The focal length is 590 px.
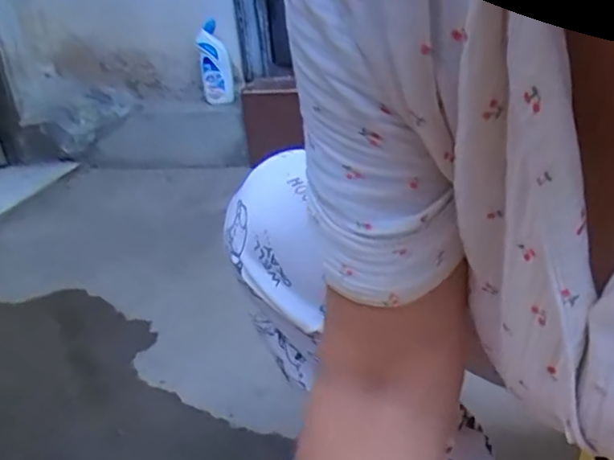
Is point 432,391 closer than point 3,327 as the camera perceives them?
Yes

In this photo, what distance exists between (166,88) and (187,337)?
945mm

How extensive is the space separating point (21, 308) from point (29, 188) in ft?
2.497

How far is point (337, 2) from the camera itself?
0.233m

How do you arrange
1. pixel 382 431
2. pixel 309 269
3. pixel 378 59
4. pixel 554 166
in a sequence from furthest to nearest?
pixel 309 269 > pixel 382 431 > pixel 378 59 > pixel 554 166

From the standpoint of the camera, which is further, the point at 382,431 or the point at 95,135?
the point at 95,135

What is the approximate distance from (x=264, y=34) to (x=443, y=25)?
1.429m

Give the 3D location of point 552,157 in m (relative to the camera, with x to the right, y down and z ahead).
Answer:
(0.081, -0.024, 0.194)

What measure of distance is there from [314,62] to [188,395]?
72.4 centimetres

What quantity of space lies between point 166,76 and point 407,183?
157.4cm

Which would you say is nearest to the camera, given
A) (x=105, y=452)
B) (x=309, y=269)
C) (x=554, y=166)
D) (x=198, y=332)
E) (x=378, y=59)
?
(x=554, y=166)

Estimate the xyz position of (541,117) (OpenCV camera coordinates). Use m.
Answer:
(0.075, -0.036, 0.189)

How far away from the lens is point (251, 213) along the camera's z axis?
1.408ft

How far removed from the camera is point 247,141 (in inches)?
64.93

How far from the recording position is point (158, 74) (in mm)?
1714

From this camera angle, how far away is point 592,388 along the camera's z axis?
0.774 ft

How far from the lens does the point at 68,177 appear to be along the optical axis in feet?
5.466

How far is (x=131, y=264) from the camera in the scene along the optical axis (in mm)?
1251

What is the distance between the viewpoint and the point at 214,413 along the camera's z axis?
0.840 meters

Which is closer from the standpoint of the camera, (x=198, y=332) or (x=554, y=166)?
(x=554, y=166)

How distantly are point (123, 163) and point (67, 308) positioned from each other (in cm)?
65.1

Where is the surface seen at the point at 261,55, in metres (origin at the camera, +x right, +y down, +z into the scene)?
(-0.123, -0.470, 1.592)

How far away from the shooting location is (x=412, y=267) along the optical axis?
28.6 cm
